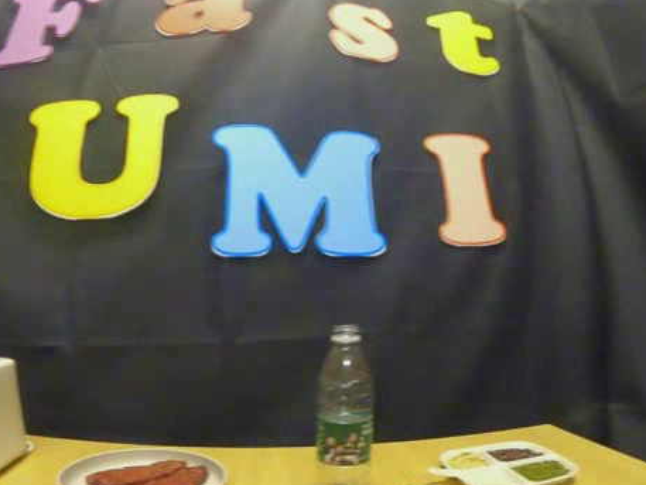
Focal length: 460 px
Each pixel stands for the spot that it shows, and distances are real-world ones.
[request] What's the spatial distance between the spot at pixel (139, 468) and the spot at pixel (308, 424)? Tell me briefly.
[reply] Around 16.1 inches, point to point.
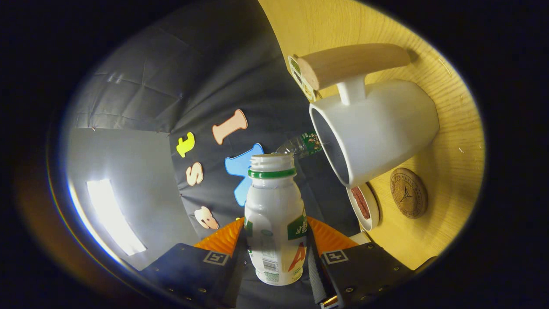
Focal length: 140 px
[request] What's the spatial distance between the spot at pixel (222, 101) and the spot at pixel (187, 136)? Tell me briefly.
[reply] Around 18.0 inches, point to point.
